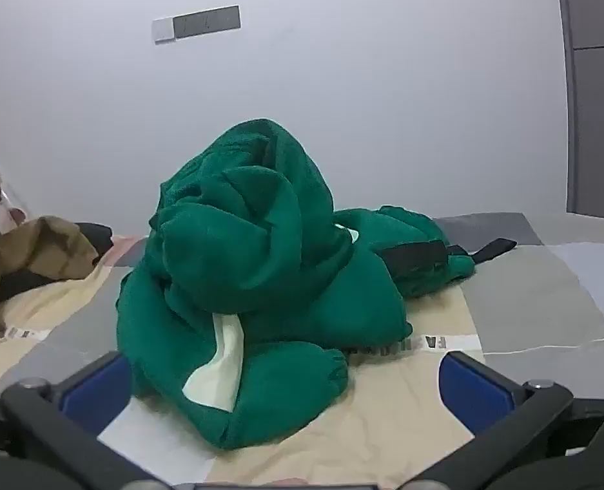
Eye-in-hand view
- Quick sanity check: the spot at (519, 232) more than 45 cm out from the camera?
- yes
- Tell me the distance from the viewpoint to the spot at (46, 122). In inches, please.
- 72.4 in
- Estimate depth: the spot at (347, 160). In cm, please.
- 183.5 cm
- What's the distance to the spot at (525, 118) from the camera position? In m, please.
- 1.719 m
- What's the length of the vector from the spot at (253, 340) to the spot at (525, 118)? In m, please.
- 1.679 m
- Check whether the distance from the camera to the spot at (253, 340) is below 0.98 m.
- yes
